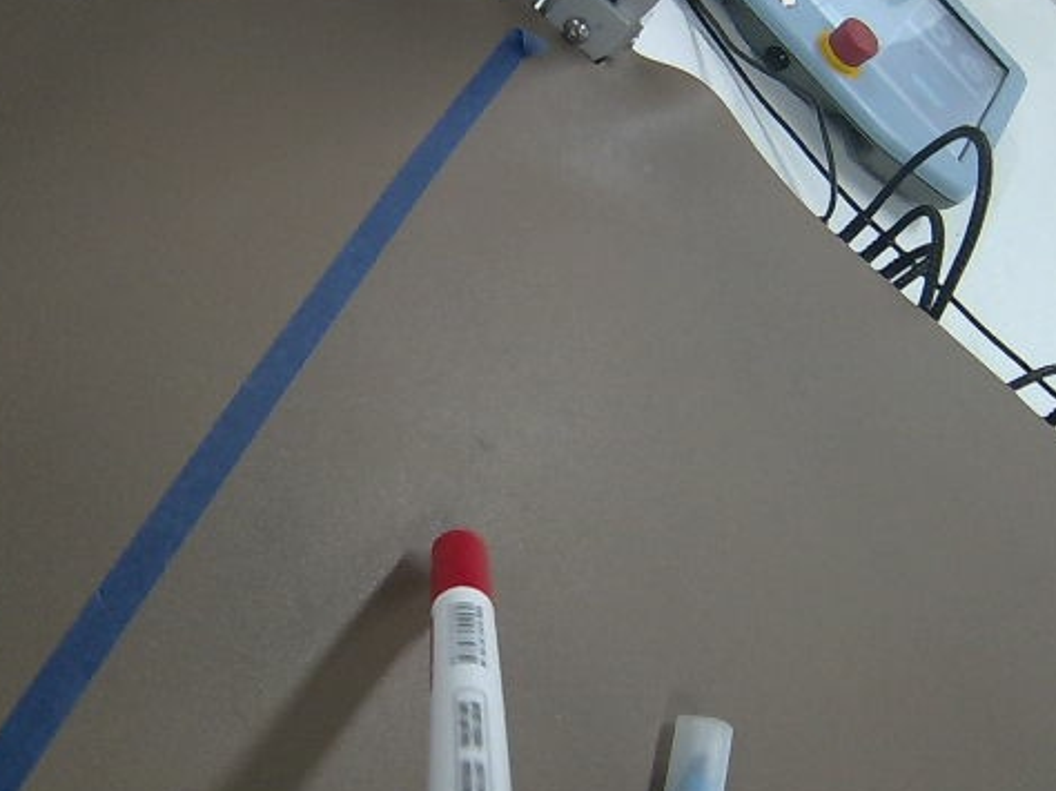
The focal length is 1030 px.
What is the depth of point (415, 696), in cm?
25.6
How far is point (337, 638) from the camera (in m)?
0.25
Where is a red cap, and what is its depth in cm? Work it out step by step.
Pixel: (457, 558)
Opposite edges: (433, 564), (489, 564)
Apparent size = 489 - 433 = 56 px
Physical size ≈ 1.4 cm
Depth = focal length * physical size / apparent size = 1030 * 1.4 / 56 = 25.8 cm
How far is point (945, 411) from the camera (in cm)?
42.1
